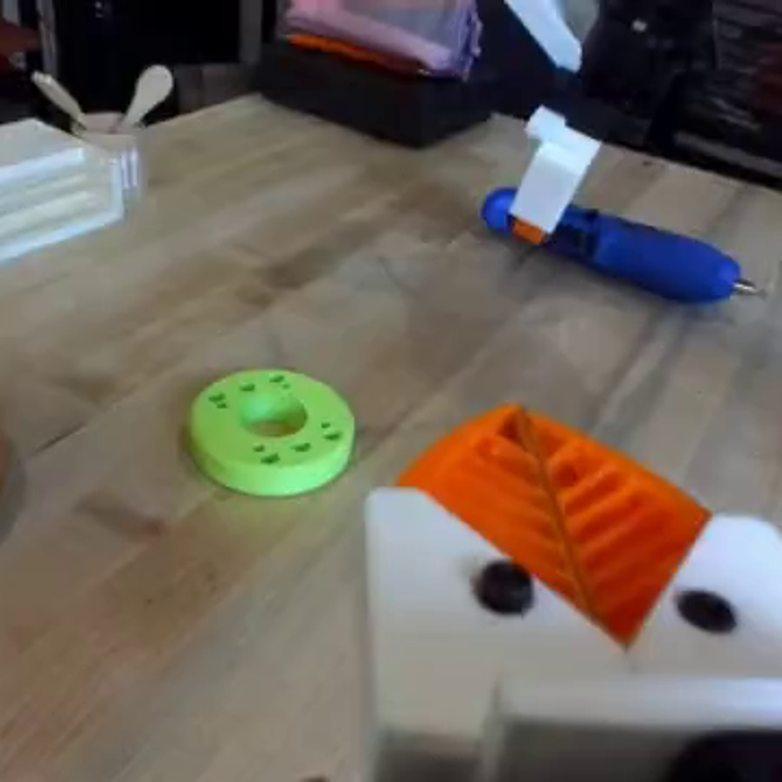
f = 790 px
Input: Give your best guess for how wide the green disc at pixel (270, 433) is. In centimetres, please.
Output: 8.6 cm
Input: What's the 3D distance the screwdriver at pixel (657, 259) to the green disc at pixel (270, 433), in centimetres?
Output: 34.9 cm
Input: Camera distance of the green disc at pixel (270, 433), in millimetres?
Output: 431 mm
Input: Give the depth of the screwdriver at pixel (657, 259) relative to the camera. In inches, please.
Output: 23.5 in
